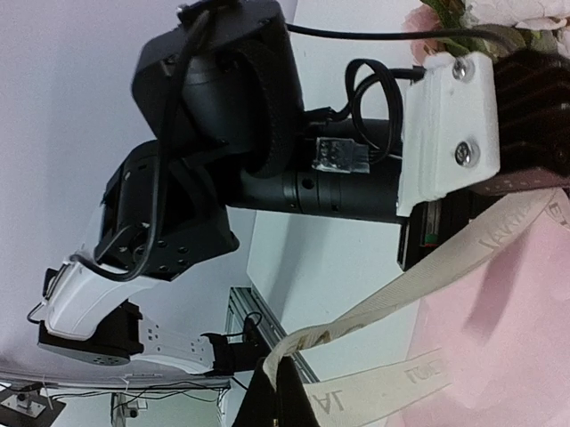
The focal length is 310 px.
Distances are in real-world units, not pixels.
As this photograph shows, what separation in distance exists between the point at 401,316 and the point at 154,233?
0.266 metres

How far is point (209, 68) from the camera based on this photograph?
0.102m

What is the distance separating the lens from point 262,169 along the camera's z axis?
14.8 centimetres

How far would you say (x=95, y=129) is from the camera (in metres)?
0.513

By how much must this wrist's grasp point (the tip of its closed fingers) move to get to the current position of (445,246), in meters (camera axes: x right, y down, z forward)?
(0.073, -0.038, 0.026)

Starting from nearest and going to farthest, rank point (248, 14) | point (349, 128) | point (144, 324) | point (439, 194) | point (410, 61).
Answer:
point (439, 194) < point (248, 14) < point (349, 128) < point (410, 61) < point (144, 324)

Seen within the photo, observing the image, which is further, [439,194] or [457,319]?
[457,319]

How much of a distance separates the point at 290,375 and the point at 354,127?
117 mm

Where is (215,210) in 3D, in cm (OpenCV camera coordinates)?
(-3.3, -0.2, 16.1)

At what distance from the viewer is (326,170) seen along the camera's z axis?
0.144 meters

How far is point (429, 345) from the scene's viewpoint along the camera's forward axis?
0.259 metres

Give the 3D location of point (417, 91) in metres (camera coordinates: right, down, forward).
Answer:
(0.052, -0.046, 0.101)

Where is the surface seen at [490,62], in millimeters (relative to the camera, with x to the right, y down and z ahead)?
(57, -41, 62)

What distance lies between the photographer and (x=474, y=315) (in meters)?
0.218

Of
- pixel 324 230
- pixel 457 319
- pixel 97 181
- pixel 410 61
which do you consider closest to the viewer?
pixel 457 319

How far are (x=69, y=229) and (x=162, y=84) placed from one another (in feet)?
1.946

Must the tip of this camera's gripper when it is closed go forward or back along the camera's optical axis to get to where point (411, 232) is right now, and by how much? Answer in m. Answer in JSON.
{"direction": "forward", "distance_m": 0.035}

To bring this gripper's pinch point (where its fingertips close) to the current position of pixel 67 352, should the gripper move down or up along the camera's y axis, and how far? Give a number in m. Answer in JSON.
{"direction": "down", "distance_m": 0.104}

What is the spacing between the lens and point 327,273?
434 millimetres

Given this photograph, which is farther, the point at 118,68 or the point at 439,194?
the point at 118,68

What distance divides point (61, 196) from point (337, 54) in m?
0.584

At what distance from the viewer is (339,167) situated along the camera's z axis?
0.463ft

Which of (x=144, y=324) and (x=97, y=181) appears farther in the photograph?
(x=97, y=181)

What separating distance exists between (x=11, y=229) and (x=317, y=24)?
0.752 metres

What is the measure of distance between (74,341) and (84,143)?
40.5 centimetres

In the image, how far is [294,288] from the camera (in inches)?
20.50

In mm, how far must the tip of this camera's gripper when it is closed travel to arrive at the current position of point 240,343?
535
